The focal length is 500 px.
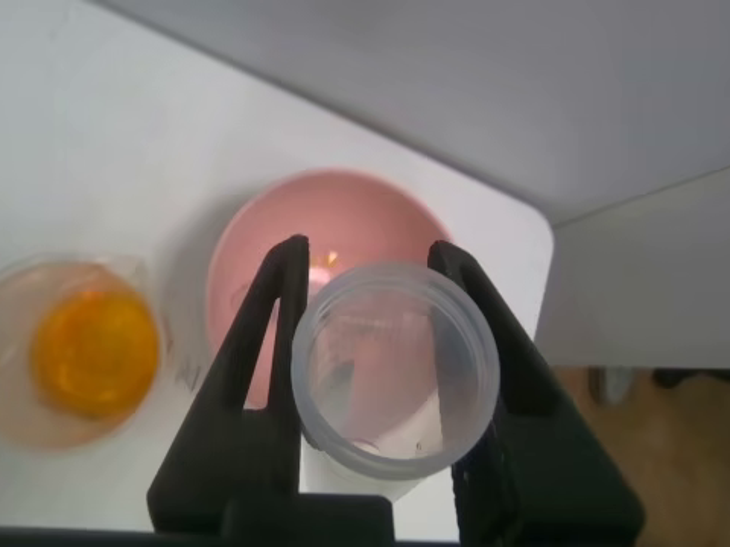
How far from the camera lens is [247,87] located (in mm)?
337

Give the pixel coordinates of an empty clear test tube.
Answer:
[394,369]

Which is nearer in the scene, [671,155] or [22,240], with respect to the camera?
[22,240]

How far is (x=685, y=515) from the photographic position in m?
1.304

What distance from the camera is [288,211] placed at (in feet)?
0.933

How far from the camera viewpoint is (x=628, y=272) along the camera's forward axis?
49.4cm

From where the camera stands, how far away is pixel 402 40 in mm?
279

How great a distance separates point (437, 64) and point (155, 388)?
252 millimetres

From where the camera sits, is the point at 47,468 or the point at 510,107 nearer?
the point at 47,468

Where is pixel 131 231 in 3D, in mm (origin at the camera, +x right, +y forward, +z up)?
(-145, 296, 26)

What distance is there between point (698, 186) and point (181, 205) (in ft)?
1.103

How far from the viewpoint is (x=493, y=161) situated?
0.372 meters

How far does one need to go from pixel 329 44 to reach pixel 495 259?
19.6 cm

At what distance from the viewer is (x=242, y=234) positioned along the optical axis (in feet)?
0.846

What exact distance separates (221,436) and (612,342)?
2.480 feet

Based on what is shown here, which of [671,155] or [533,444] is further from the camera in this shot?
[671,155]

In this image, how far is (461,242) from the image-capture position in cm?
37.7

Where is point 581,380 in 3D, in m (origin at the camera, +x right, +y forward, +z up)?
(0.536, 1.263, -0.267)
